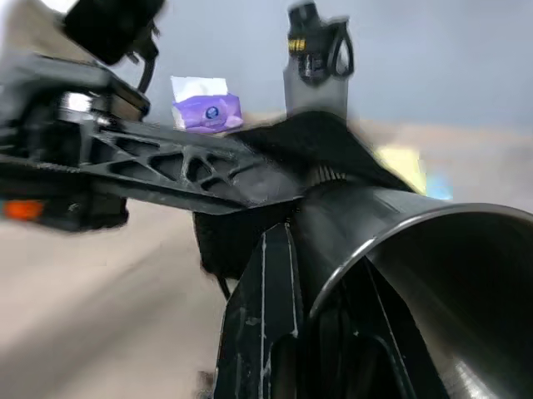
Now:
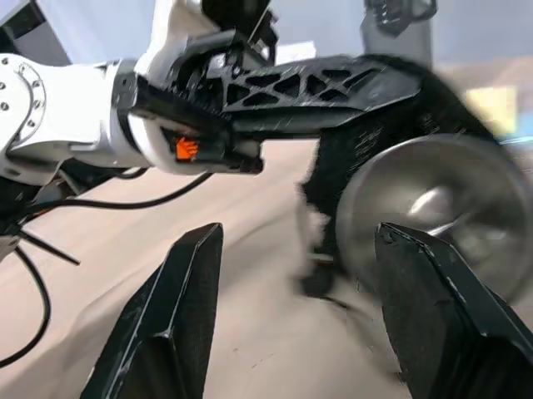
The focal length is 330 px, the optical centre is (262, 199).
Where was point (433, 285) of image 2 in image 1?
on the gripper
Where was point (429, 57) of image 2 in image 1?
[345, 111]
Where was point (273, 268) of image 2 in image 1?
[192, 339]
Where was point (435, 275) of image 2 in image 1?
on the gripper
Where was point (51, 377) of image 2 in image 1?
out of view
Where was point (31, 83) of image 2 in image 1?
out of view
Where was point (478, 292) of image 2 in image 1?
on the gripper
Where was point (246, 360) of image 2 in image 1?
out of view
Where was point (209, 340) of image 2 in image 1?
on the gripper
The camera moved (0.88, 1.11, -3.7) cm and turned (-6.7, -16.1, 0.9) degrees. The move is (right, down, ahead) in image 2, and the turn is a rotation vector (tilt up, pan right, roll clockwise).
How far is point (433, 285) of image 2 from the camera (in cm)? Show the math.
In image 1: it moves with the camera, so can't triangulate
Depth by eye ≈ 6.6 cm
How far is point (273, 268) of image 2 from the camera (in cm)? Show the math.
In image 1: (192, 339)
Lens distortion: small
With the camera's turn undone = (192, 339) rotated by (6.7, 16.1, -0.9) degrees = (289, 294)
Disparity in y = 294 − 268 = 26 px
Pixels from centre = 294 − 199 = 95 px
Depth = (focal length × move down − pixels from centre × move ahead) ÷ disparity = (330 × 1.11 − 95 × (-3.7)) ÷ 26 = (366.3 − (-351.5)) ÷ 26 = 717.8 ÷ 26 = 27.6 cm
